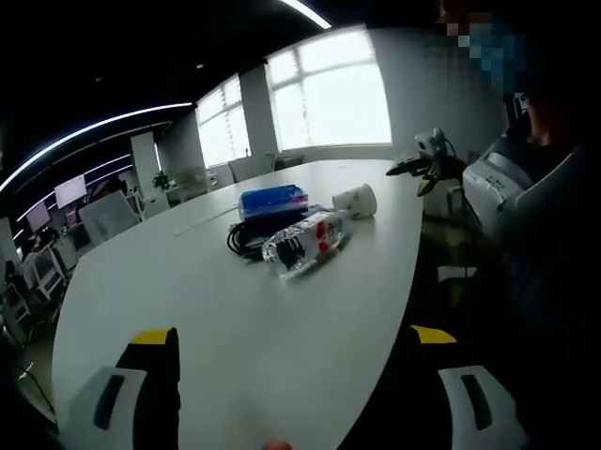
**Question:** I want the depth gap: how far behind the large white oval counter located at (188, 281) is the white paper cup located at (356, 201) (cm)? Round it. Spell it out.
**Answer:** Eleven centimetres

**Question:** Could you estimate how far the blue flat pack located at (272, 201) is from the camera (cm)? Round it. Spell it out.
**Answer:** Forty centimetres

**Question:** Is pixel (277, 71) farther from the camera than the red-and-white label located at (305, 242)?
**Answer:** Yes

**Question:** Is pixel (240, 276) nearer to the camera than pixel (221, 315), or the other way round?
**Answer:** Pixel (221, 315)

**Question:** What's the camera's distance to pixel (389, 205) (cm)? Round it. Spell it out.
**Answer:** Forty-eight centimetres

